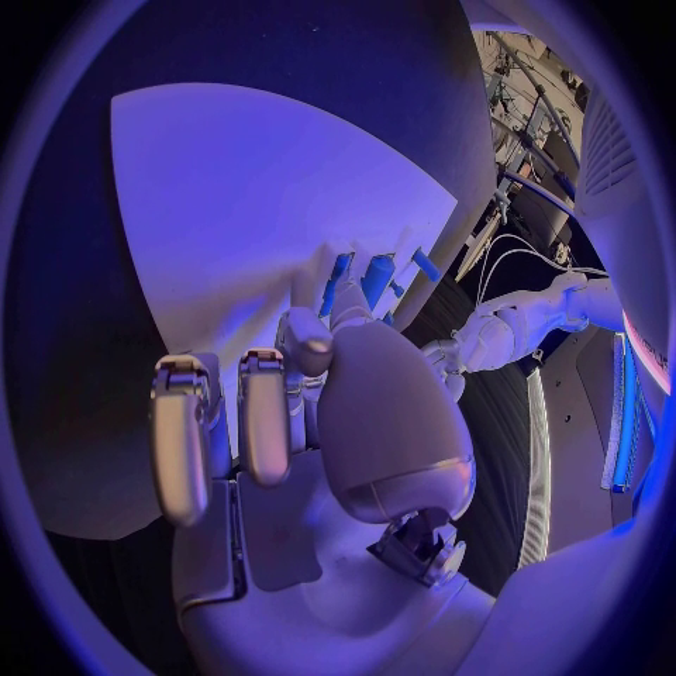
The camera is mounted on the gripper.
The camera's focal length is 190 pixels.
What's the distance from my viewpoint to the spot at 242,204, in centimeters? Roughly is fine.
The camera is 7 cm from the spot at 242,204.
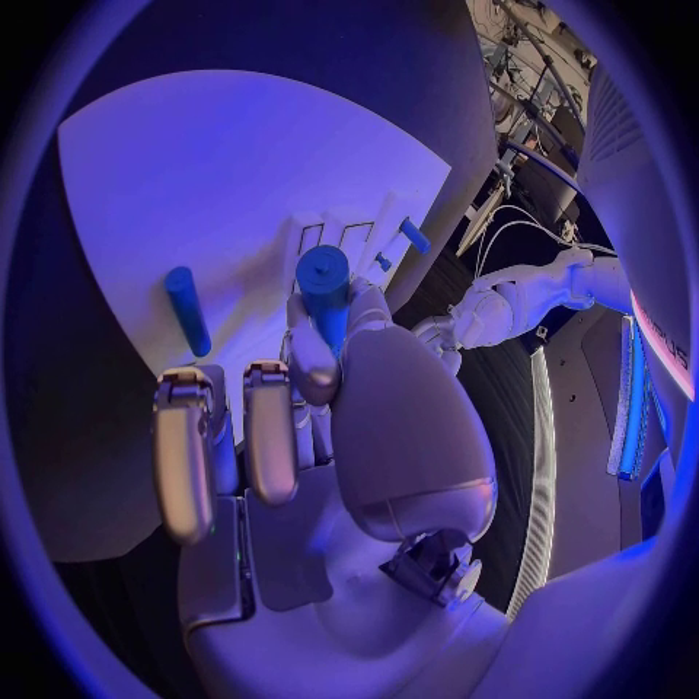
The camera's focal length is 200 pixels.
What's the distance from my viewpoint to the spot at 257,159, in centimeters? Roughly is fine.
The camera is 7 cm from the spot at 257,159.
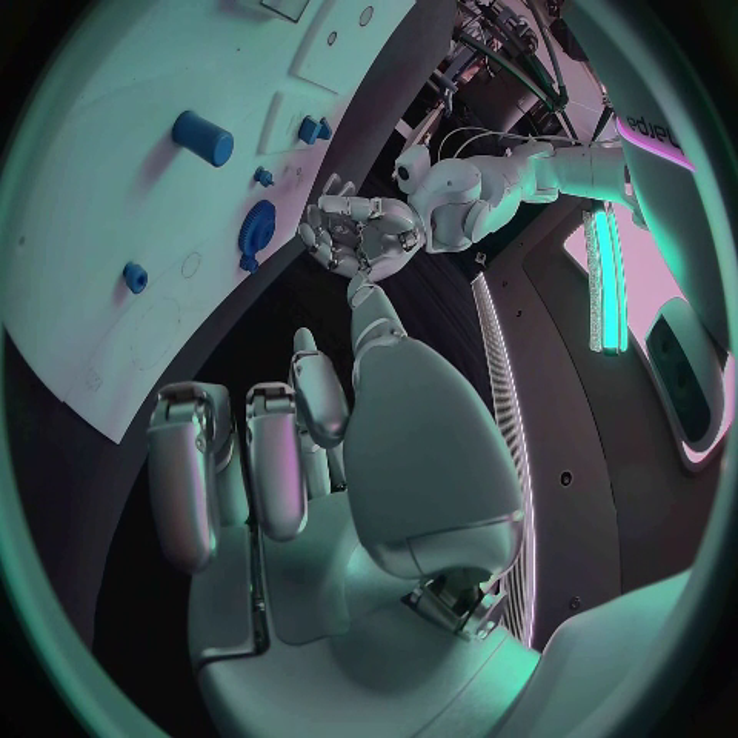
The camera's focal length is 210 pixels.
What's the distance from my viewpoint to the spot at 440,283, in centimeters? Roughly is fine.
The camera is 186 cm from the spot at 440,283.
